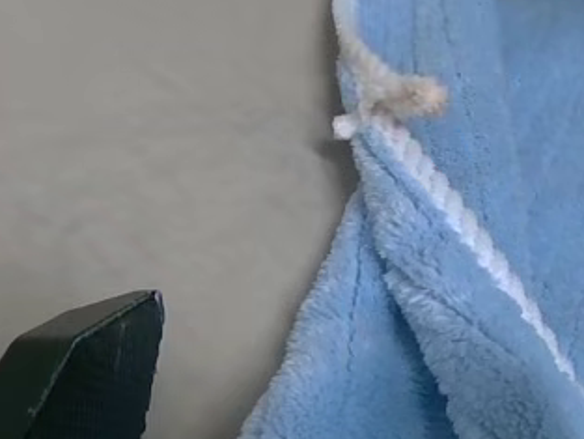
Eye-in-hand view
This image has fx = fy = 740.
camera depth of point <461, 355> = 15cm
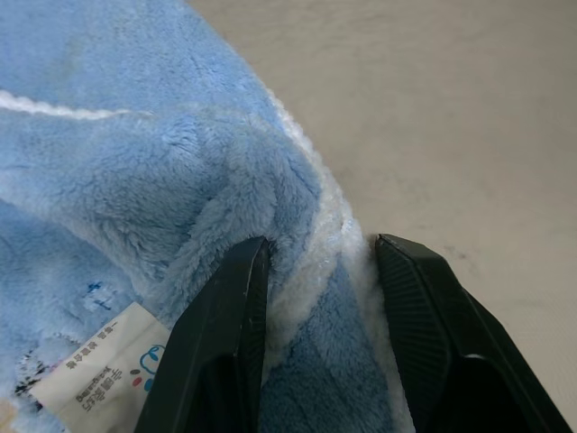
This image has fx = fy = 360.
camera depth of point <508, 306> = 9cm
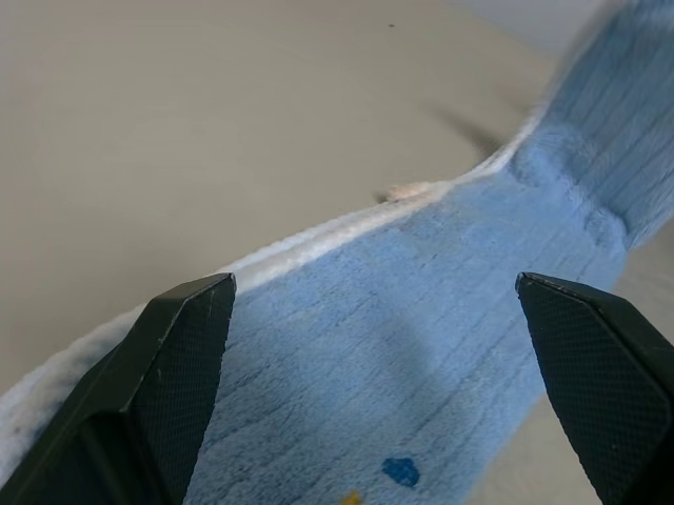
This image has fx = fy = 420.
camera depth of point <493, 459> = 13cm
